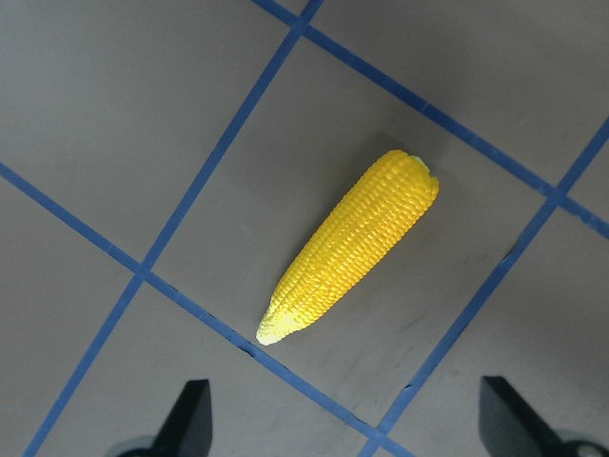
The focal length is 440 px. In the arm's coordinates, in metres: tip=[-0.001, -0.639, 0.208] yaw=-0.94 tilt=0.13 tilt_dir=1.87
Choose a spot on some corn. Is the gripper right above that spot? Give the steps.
Corn: at (396, 190)
Going straight down, the gripper lands at: (351, 285)
Gap right in the picture ≈ 0.031 m
Gap up in the picture ≈ 0.075 m
Picture right, in the arm's axes = (cos(yaw), sin(yaw)) = (cos(-0.94), sin(-0.94)) = (0.590, -0.808)
Picture up, in the arm's axes = (-sin(yaw), cos(yaw)) = (0.808, 0.590)
Move = gap right × picture right + gap up × picture up = 0.031 × (0.590, -0.808) + 0.075 × (0.808, 0.590) = (0.079, 0.019) m
Target = tip + move = (-0.001, -0.639) + (0.079, 0.019) = (0.078, -0.620) m
Distance to move = √(0.079² + 0.019²) = 0.081 m
Lined up (within 0.02 m)? 0.081 ≥ 0.02, so no
